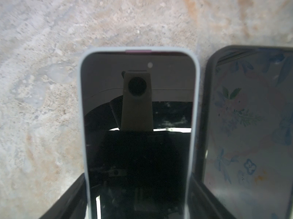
<question>Please report the distance between the lens and the dark case at column 259, row 133.</question>
<answer>~3.7 inches</answer>
<question>Depth of the surface at column 17, row 171 from the viewer?</question>
<answer>~3.7 inches</answer>
<question>Depth reading at the surface at column 100, row 175?</question>
<answer>~3.5 inches</answer>
